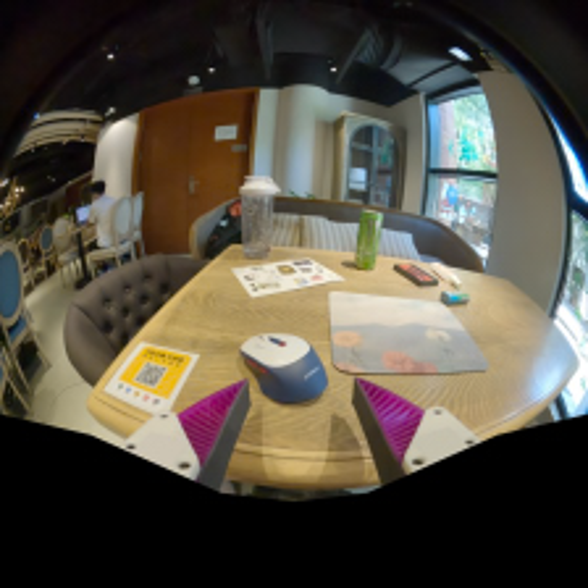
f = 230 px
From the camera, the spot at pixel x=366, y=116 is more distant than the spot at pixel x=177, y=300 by 5ft.
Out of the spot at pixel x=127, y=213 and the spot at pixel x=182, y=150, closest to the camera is the spot at pixel x=127, y=213.
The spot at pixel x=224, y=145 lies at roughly 9ft from the camera.
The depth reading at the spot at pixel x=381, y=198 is 9ft.
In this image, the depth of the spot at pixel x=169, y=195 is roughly 9ft.
